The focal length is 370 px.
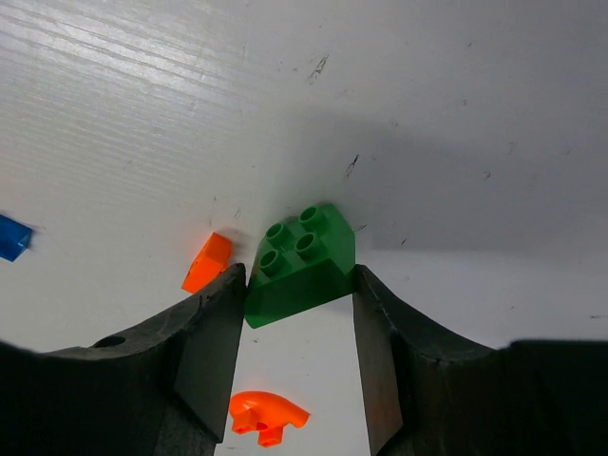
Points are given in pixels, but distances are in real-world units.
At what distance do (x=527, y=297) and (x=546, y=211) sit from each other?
0.166 ft

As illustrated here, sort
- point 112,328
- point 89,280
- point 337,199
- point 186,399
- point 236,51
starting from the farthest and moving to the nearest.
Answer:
point 112,328 > point 89,280 > point 337,199 > point 236,51 > point 186,399

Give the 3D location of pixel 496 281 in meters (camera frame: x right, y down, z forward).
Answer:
(0.084, 0.025, 0.168)

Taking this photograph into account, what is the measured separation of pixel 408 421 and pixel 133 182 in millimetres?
132

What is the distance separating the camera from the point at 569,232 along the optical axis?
148 millimetres

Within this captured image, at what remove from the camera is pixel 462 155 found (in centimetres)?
13.1

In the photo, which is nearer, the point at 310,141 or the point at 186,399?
the point at 186,399

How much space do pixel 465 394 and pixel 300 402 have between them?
229 millimetres

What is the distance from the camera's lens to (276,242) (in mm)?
146

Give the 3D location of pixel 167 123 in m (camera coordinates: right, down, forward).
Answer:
(-0.051, -0.036, 0.131)

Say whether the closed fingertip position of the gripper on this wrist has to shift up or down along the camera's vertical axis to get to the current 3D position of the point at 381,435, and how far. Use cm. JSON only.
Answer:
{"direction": "down", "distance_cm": 2.9}

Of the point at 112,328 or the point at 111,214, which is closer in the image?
the point at 111,214

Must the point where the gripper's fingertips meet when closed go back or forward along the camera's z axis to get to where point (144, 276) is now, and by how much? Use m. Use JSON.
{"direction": "forward", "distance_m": 0.033}

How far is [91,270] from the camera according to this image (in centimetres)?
18.2

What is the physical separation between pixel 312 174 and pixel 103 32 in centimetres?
8.1

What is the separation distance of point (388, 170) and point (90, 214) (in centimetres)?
12.6

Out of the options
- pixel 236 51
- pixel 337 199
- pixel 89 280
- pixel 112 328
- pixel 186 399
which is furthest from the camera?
pixel 112 328

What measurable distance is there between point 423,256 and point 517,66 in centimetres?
8.1

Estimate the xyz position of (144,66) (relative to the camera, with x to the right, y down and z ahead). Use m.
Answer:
(-0.054, -0.052, 0.119)

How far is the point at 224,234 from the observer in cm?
16.2

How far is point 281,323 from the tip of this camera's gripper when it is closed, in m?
0.06

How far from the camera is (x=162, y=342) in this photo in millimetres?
73

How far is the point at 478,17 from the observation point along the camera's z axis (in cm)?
10.5

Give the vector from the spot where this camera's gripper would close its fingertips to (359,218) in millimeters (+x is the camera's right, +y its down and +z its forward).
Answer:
(25, -21, 2)

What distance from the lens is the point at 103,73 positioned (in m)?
0.12

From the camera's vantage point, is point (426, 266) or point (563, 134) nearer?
point (563, 134)

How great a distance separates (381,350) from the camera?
83mm
